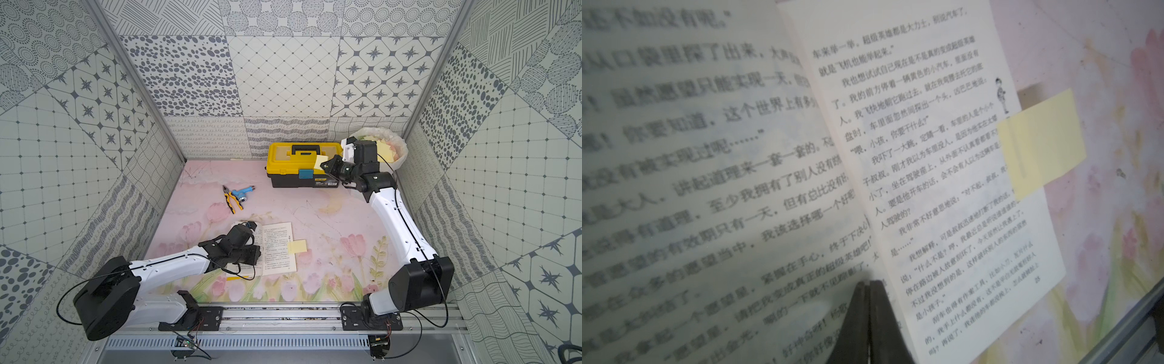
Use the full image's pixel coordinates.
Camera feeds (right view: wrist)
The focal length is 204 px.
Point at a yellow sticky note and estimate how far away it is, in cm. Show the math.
Position in the image: (1042, 141)
Opposite edges: (1026, 108), (1059, 177)
Size in the image = √((1059 − 1026)² + (177 − 108)²) = 76 px
Physical size ≈ 5.2 cm
Depth = focal length × physical size ÷ size in the image = 204 × 5.2 ÷ 76 = 14.0 cm
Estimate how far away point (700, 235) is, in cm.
6.7
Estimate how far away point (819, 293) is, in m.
0.084
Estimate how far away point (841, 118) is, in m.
0.099
